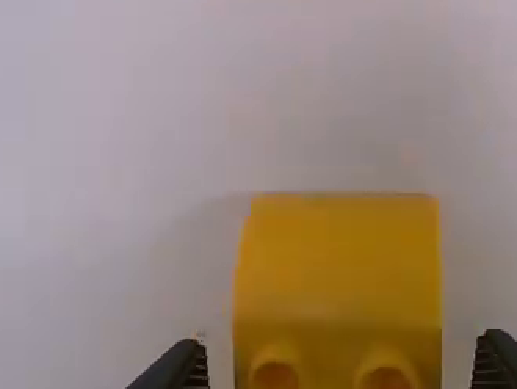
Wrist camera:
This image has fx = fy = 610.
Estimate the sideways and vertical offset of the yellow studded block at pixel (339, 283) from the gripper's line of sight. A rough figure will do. left: 0 mm; up: 16 mm
